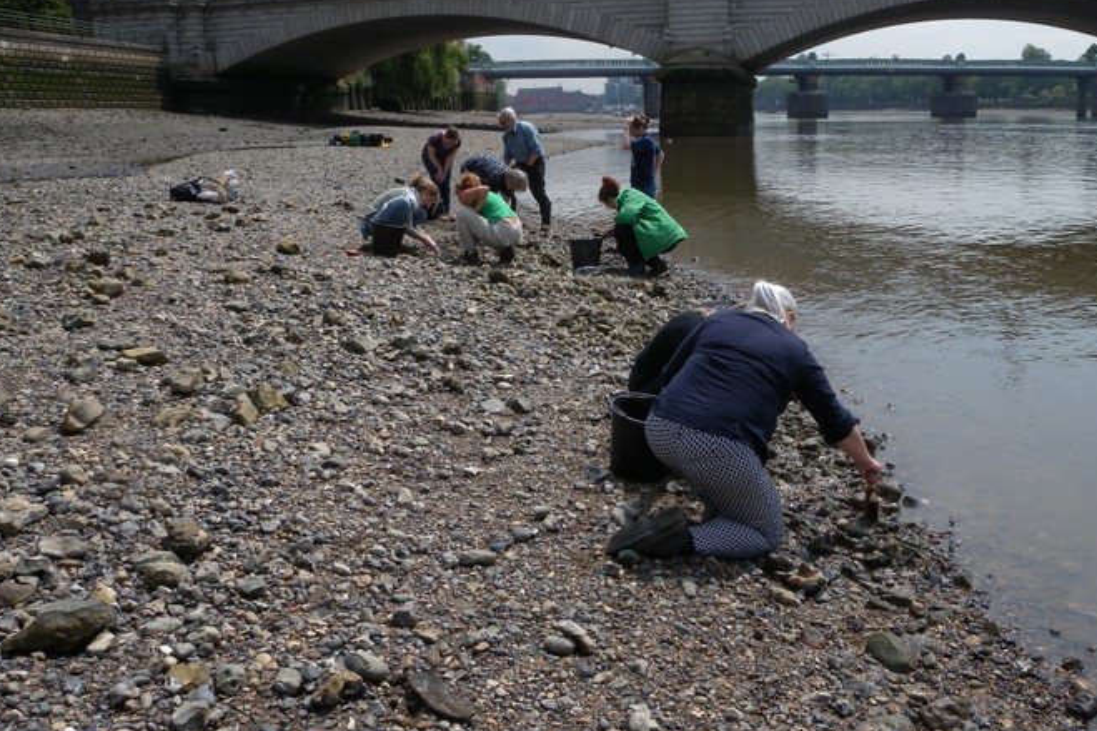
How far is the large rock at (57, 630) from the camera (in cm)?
352.1
